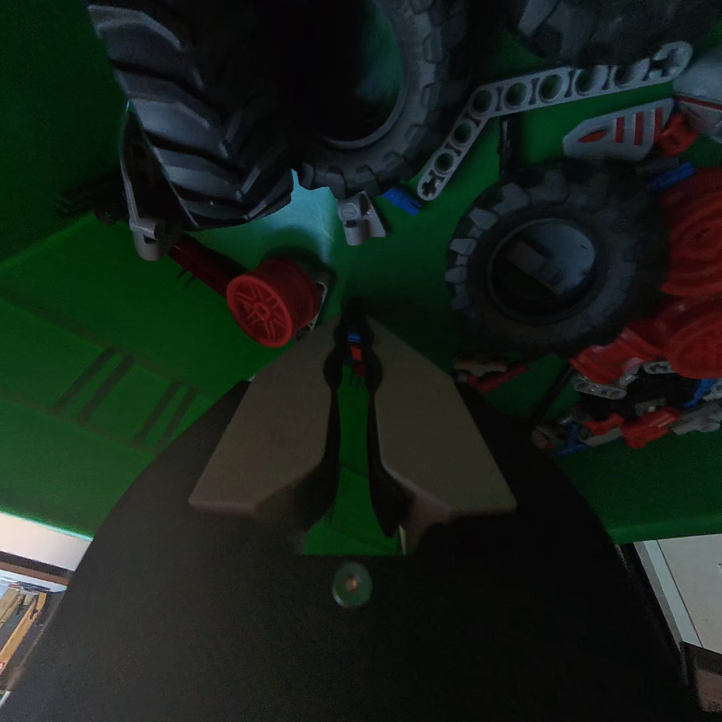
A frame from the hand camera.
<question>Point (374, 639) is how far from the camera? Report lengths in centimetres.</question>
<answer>~4.6 cm.</answer>
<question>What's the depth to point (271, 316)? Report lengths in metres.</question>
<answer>~0.131 m.</answer>
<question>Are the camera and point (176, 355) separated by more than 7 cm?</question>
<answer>Yep.</answer>
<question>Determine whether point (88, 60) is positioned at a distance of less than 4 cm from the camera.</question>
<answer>Nope.</answer>
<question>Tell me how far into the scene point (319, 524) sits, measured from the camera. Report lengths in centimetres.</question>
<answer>~14.0 cm.</answer>
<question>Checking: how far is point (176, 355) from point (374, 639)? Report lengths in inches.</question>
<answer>~4.5 in.</answer>
